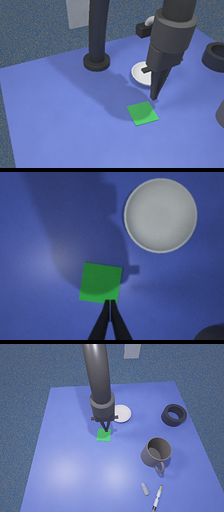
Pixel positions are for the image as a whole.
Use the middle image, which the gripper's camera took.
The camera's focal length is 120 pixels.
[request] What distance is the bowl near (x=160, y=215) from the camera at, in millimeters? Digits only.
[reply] 199
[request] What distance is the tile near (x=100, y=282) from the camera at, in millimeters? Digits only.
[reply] 201
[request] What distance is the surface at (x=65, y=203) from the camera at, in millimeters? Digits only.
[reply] 198
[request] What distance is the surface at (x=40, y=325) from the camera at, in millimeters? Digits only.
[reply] 205
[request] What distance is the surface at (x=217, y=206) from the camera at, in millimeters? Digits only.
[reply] 205
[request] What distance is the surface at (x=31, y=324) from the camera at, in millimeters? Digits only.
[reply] 204
